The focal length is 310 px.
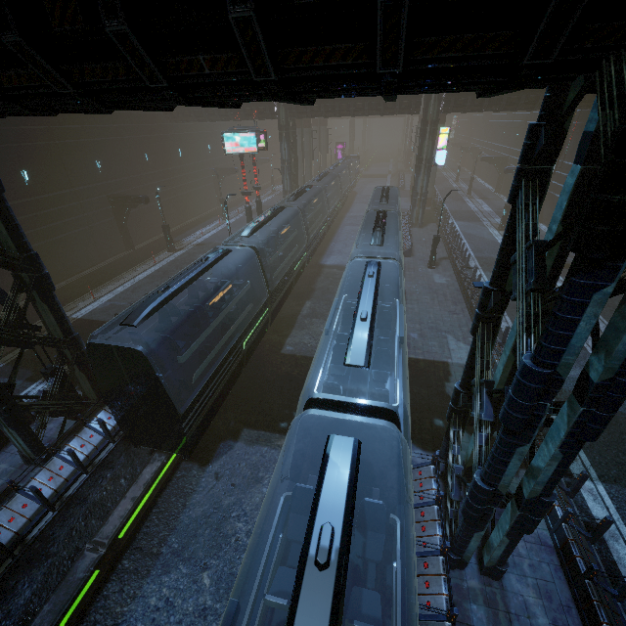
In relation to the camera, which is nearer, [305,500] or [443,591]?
[305,500]

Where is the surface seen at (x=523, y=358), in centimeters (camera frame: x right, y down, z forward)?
(317, 68, 470)

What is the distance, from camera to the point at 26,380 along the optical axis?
1446 centimetres

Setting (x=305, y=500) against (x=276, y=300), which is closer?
(x=305, y=500)

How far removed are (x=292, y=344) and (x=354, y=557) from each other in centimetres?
1285

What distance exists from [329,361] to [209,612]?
7503mm

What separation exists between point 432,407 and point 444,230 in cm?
2158

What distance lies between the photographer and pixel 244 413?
45.4ft

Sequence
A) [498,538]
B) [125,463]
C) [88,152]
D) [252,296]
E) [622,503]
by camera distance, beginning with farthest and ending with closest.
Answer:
[88,152] > [252,296] > [125,463] > [622,503] > [498,538]

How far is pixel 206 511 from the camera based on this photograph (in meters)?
10.4

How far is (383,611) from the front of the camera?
623 centimetres

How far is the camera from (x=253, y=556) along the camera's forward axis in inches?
365

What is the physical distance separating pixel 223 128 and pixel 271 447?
45246 mm

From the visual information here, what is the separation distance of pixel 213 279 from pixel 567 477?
1532 centimetres

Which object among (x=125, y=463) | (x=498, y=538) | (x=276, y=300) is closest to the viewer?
(x=498, y=538)

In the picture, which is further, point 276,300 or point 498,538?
point 276,300

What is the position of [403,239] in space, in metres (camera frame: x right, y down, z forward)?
(8.28, -6.76, 28.64)

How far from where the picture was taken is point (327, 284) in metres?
24.5

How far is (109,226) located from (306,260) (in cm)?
1774

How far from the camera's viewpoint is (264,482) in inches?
439

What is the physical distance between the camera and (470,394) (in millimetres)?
8227

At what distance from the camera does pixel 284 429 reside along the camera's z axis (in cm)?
1303

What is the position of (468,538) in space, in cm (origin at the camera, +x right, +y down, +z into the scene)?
(353, 514, 713)
